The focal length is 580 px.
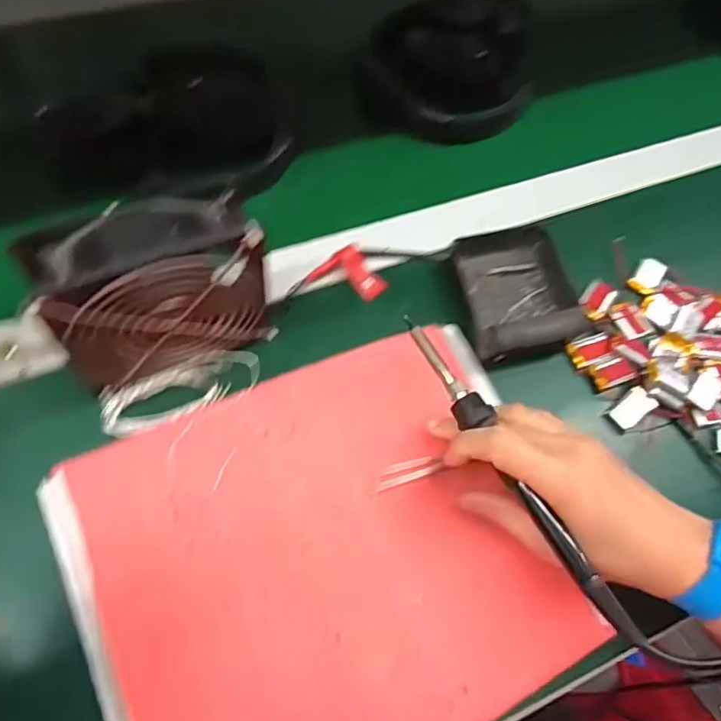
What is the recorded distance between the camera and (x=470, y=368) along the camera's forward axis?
1.340ft

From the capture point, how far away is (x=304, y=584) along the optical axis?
33.0 cm

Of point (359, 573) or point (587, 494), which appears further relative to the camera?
point (359, 573)

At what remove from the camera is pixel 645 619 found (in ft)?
1.099

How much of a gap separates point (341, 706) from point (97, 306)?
0.246 meters

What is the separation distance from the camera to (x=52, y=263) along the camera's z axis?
0.297 m

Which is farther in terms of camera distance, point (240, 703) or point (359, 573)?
point (359, 573)

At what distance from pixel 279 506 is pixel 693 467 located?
286mm

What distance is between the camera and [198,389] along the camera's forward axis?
37.7 cm

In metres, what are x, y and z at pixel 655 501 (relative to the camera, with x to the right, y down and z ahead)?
(0.160, 0.076, 0.313)

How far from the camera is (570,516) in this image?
30.4 cm

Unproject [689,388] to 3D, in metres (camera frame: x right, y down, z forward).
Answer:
(0.231, 0.020, 0.407)

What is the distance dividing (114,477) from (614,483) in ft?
0.921

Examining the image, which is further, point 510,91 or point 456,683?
point 510,91

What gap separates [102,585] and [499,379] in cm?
31.4

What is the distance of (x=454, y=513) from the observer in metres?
0.349

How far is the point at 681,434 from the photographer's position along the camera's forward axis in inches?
16.08

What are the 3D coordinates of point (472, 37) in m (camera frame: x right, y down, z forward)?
(0.104, -0.299, 0.536)

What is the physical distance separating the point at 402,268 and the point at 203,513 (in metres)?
0.226

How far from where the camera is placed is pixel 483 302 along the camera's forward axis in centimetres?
44.0

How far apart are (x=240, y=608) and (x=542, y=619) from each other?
0.170 metres
